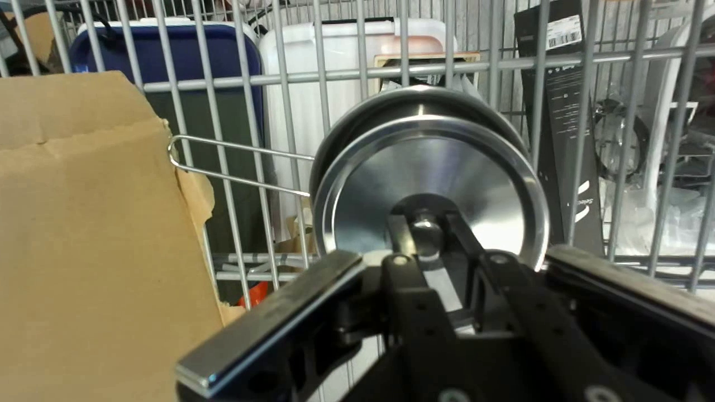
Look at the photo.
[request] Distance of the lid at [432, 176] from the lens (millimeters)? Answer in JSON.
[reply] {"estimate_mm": 177}
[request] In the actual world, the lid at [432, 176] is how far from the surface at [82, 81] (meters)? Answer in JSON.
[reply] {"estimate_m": 0.166}
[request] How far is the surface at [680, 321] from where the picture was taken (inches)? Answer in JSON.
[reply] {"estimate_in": 3.8}
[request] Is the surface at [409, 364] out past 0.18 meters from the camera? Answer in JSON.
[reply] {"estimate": false}
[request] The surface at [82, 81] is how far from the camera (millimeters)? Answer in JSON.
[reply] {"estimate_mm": 190}
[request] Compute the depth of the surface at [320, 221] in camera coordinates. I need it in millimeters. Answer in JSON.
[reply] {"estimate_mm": 186}
